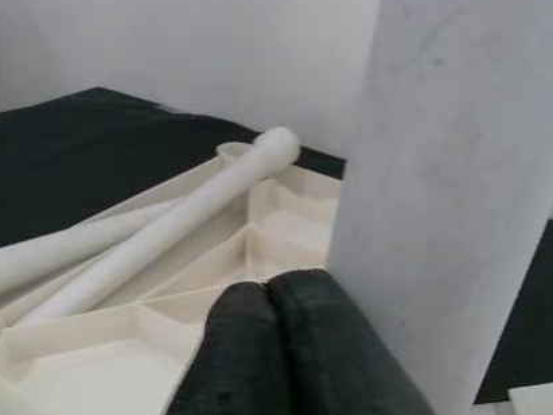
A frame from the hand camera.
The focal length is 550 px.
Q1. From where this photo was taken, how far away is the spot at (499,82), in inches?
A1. The camera is 2.9 in from the spot at (499,82).

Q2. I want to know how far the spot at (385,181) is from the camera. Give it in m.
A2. The depth is 0.084 m.

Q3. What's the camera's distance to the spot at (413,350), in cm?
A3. Looks like 9.3 cm.

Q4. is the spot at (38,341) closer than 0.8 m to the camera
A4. Yes

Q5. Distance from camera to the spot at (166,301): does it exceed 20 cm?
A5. Yes

